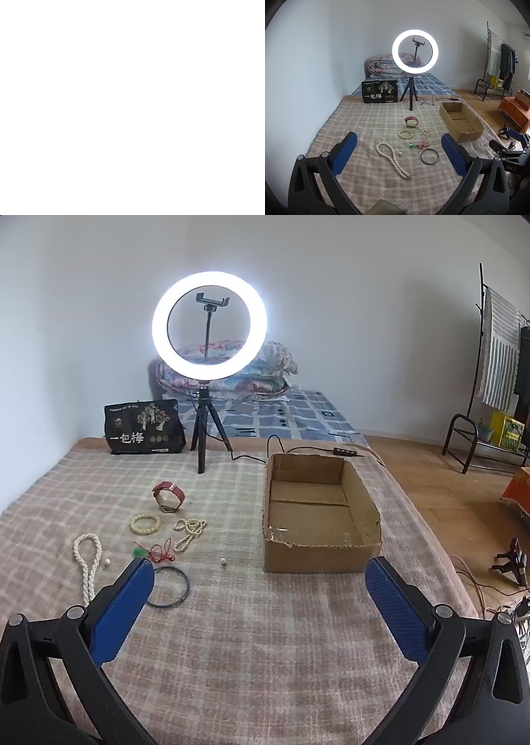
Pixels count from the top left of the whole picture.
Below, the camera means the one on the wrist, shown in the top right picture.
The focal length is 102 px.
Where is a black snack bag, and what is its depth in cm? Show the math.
Location: (380, 91)
Opposite edges: (379, 80), (380, 103)
Apparent span = √((380 - 379)² + (103 - 80)²) = 23 px
Real span ≈ 14.4 cm
Depth = focal length · real span / apparent span = 102 · 14.4 / 23 = 63.9 cm
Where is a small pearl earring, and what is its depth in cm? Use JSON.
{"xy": [400, 154], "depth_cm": 32.8}
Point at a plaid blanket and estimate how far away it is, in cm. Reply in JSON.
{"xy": [367, 126], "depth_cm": 45.4}
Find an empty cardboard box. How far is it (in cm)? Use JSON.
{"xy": [460, 120], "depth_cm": 48.0}
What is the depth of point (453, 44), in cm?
145.8
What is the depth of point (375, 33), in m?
1.378
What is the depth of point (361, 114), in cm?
53.4
